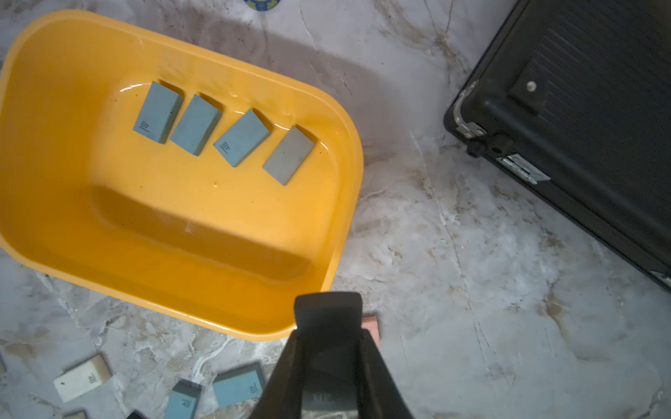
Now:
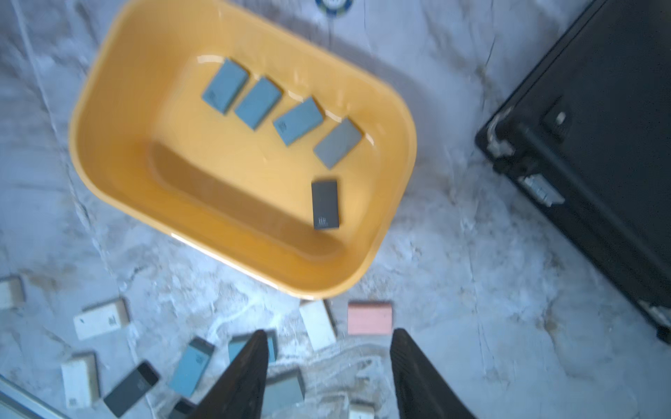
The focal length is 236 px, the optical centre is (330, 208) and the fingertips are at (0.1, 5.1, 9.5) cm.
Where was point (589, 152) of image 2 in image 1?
[569, 120]
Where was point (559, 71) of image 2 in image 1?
[524, 30]
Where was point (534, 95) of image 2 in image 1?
[499, 63]
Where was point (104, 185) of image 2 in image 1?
[37, 254]
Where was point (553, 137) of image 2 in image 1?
[526, 110]
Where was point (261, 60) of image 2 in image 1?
[192, 80]
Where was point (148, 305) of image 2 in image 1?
[126, 356]
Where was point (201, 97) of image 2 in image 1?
[134, 129]
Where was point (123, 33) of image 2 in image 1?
[19, 82]
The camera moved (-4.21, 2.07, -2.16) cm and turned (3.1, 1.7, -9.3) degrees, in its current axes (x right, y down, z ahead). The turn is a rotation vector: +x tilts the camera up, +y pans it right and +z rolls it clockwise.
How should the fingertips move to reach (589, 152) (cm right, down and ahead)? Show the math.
Match in image 1: (569, 120)
Lens distortion: small, but non-square pixels can throw off triangulation
Depth ~ 18.1 cm
Right of the camera ~ 19.9 cm
Down from the camera ~ -4.0 cm
Offset = (right, down, depth) - fingertips = (19.9, -4.0, 18.1) - (0.1, 5.1, 9.5) = (19.8, -9.1, 8.6) cm
Would the fingertips close on that exact spot? no
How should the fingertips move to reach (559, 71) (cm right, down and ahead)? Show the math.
Match in image 1: (524, 30)
Lens distortion: small
Corrected for the turn = (524, 30) rotated by (-3.1, -1.7, 9.3) degrees = (530, 84)
Shift in x = 530 - 559 = -29 px
Pixels from centre = 530 - 330 = 200 px
Depth = (focal length * move right - pixels from centre * move ahead) / shift = (236 * (-4.21) - 200 * (-2.16)) / (-29) = (-993.56 - (-432)) / (-29) = -561.56 / (-29) = 19.4 cm
Right of the camera ~ 18.9 cm
Down from the camera ~ -10.5 cm
Offset = (right, down, depth) - fingertips = (18.9, -10.5, 19.4) - (0.1, 5.1, 9.5) = (18.8, -15.6, 9.9) cm
Would the fingertips close on that exact spot? no
